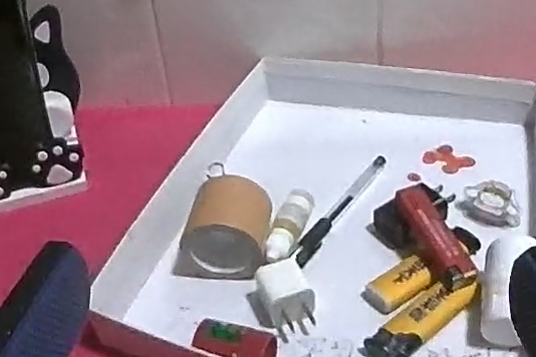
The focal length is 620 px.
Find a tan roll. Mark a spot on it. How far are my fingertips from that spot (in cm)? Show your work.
Where the fingertips would meet: at (297, 259), depth ≈ 13.1 cm
Tan roll: at (231, 218), depth ≈ 35.9 cm
Forward = object depth - fingertip depth = 35.9 - 13.1 = 22.8 cm
Right of the fingertips ≈ -3.9 cm
Down from the fingertips ≈ 3.6 cm
Total distance = √(forward² + right² + down²) = √(22.8² + (-3.9)² + 3.6²) = 23.4 cm
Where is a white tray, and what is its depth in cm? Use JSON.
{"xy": [303, 122], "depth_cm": 53.1}
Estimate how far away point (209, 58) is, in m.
0.550
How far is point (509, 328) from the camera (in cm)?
30.2
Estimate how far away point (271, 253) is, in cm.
37.7
